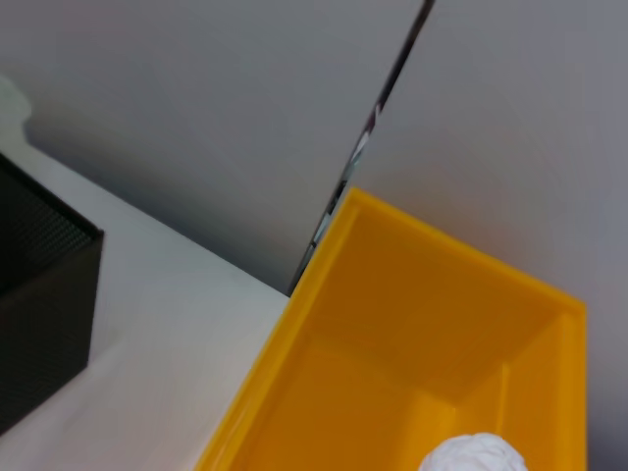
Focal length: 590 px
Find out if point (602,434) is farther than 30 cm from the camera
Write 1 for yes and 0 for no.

1

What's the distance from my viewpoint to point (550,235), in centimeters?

36.2 cm

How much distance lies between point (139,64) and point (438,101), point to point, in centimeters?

19.1 cm

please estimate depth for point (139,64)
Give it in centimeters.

38.3 cm

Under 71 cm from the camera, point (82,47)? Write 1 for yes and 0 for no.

1

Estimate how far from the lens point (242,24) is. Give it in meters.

0.340 m

